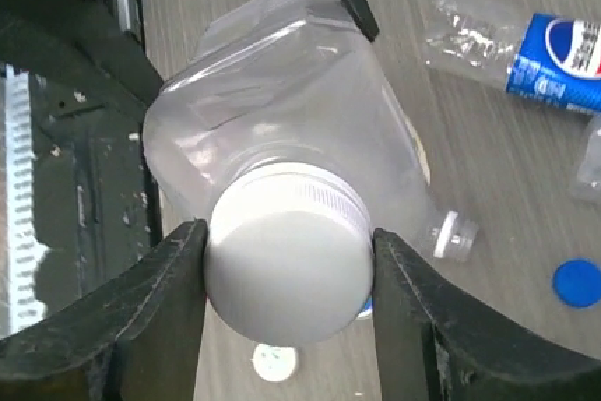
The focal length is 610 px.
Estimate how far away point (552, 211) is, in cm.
40.5
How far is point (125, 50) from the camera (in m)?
0.241
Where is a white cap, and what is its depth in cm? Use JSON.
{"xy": [287, 263], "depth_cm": 13.4}
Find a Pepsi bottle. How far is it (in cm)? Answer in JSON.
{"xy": [600, 70], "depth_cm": 37.4}
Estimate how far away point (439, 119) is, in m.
0.443
